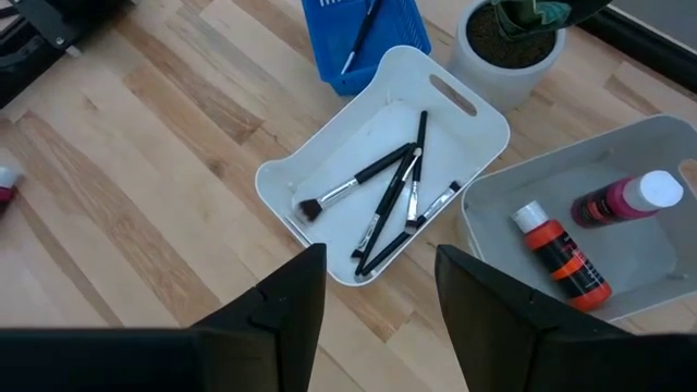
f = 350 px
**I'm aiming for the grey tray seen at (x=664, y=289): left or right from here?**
right

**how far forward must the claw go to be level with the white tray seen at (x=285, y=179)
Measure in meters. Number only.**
0.238

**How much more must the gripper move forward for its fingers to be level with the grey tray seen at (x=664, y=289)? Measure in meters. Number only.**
0.156

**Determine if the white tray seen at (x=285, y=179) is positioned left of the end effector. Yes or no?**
yes

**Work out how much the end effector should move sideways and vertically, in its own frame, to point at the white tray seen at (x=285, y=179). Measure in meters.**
left by 0.073, then down by 0.049

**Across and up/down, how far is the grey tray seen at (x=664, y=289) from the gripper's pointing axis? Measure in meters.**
right by 0.257, then down by 0.121

